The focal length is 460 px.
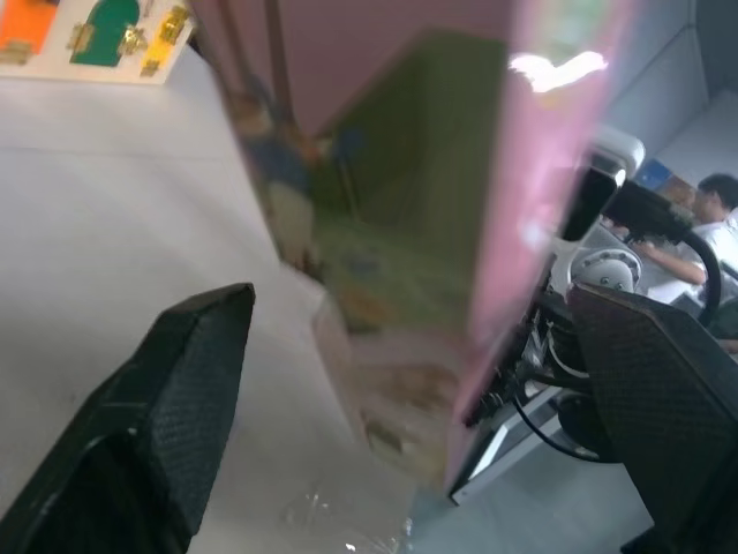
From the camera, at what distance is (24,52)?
1.174 ft

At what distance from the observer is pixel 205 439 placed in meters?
0.072

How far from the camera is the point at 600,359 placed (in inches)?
3.40

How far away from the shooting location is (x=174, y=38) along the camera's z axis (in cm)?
51.9

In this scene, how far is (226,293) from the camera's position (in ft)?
0.287

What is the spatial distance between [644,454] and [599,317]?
1.04 inches

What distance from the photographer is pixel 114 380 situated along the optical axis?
2.44 inches

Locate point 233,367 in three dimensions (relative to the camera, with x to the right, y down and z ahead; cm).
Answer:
(-2.7, 1.7, 8.7)

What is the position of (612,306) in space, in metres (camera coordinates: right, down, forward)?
(0.045, 0.005, 0.084)

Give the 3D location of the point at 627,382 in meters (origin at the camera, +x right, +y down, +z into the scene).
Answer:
(0.043, 0.018, 0.075)

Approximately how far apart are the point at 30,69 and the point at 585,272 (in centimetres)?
45.3

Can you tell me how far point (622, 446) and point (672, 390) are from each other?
18mm

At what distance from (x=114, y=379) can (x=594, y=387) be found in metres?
0.084

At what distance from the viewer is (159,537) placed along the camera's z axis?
0.063m

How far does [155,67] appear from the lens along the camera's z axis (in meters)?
0.522

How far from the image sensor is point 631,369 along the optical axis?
7.5 cm
